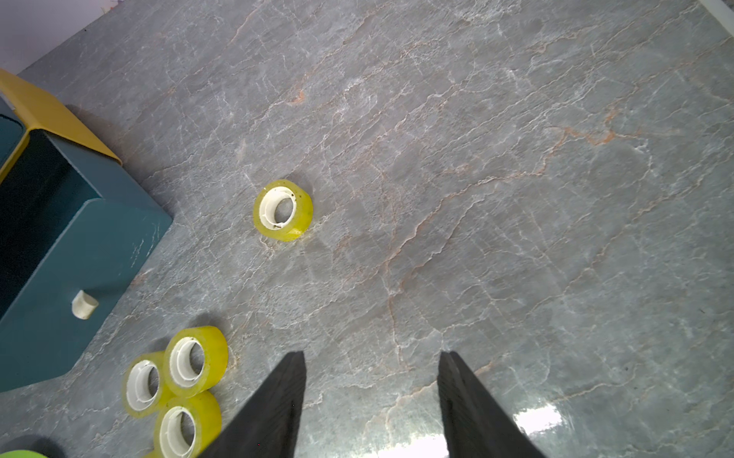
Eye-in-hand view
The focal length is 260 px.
Input: Measure the lone roll at x=304, y=220 to the table at x=517, y=199, straight line.
Output: ~0.167 m
Input: What's the range from the camera to the table at x=517, y=199?
Output: Roughly 0.190 m.
Input: How far is the spot at pixel x=466, y=208 from the spot at pixel x=195, y=174?
Output: roughly 0.274 m
Input: Give me the range from the camera to the lone roll at x=304, y=220.
Output: About 0.220 m.
Input: What's farther from the viewpoint: the spot at pixel x=195, y=174 or the spot at pixel x=471, y=349?
Output: That's the spot at pixel x=195, y=174.
Input: Depth to the spot at pixel x=466, y=208, please.
Output: About 0.197 m.
Input: What is the distance between the camera and the spot at pixel x=203, y=382?
Output: Roughly 0.202 m from the viewpoint.
